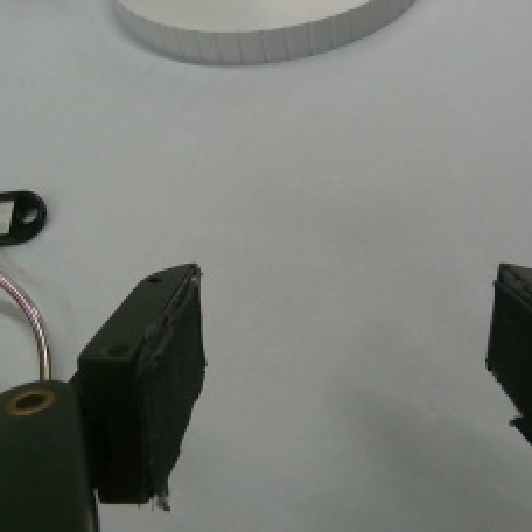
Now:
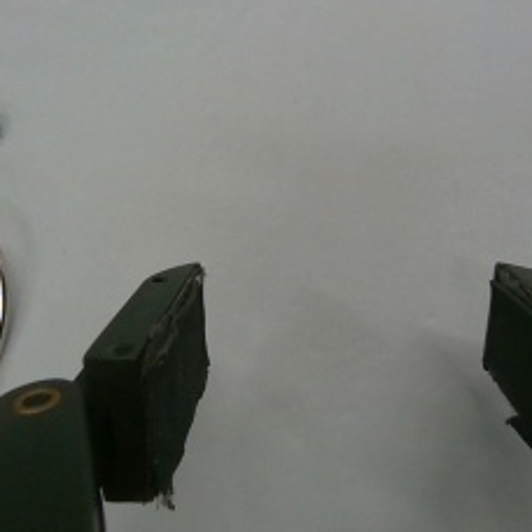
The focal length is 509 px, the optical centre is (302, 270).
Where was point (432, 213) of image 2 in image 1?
[438, 304]
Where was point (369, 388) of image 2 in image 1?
[379, 469]
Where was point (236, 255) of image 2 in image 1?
[259, 339]
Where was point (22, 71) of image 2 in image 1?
[69, 161]
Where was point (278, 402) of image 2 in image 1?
[295, 480]
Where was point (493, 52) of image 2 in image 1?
[493, 153]
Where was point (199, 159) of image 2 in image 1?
[226, 247]
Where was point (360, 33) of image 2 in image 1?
[373, 133]
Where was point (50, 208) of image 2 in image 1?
[91, 290]
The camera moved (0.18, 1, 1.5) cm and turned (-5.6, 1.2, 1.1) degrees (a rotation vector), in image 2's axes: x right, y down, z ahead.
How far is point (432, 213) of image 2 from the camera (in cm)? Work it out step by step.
In image 1: (438, 304)
Lens distortion: small
Without the rotation = (438, 304) rotated by (5.6, -1.2, -1.1) degrees = (427, 252)
Parallax in y = 252 - 213 = 39 px
Pixels from centre = 252 - 270 = -18 px
Depth = (focal length · move down - pixels from centre · move ahead) / parallax = (509 · 1 - (-18) · 1.5) / 39 = (509 - (-27)) / 39 = 536 / 39 = 13.7 cm
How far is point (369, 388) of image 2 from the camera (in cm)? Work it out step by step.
In image 1: (379, 469)
Lens distortion: small
Without the rotation = (379, 469) rotated by (5.6, -1.2, -1.1) degrees = (369, 412)
Parallax in y = 412 - 388 = 24 px
Pixels from centre = 412 - 270 = 142 px
Depth = (focal length · move down - pixels from centre · move ahead) / parallax = (509 · 1 - 142 · 1.5) / 24 = (509 - 213) / 24 = 296 / 24 = 12.3 cm
